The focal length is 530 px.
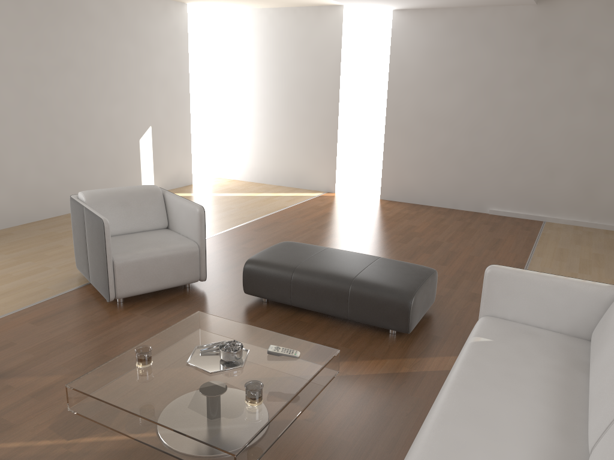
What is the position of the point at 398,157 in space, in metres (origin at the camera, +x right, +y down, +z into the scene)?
(1.26, -0.99, 7.30)

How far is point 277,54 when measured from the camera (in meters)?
7.80

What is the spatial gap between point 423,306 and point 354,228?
8.20 ft

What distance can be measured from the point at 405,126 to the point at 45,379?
18.2ft

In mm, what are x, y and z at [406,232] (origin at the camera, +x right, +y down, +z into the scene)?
(1103, 30, 5910)

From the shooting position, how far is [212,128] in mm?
8648

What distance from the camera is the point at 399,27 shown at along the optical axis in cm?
689

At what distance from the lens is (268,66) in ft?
26.0

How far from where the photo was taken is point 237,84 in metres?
8.24

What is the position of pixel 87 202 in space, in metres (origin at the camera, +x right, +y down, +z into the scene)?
(-1.70, -0.21, 4.11)

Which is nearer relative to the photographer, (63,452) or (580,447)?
(580,447)

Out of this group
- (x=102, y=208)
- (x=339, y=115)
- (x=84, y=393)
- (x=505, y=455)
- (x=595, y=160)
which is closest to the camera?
(x=505, y=455)

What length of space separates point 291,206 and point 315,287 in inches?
135

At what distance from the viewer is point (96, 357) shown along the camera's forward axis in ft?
10.2

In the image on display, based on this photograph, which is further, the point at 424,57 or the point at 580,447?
the point at 424,57

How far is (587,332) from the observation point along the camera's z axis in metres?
2.73

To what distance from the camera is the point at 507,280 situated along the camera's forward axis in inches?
112

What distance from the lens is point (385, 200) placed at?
294 inches

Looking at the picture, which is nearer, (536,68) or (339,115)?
(536,68)

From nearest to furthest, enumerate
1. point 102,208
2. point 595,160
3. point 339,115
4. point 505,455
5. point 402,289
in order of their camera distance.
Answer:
1. point 505,455
2. point 402,289
3. point 102,208
4. point 595,160
5. point 339,115

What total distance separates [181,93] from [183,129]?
1.68ft

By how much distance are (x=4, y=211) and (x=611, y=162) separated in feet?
22.1

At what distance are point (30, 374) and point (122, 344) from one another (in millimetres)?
533
